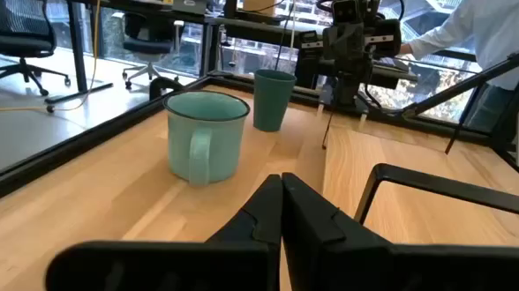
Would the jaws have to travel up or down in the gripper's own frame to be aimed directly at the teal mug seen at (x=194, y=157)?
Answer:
down
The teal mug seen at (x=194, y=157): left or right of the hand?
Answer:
left
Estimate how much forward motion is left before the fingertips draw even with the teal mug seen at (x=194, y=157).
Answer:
0.196 metres
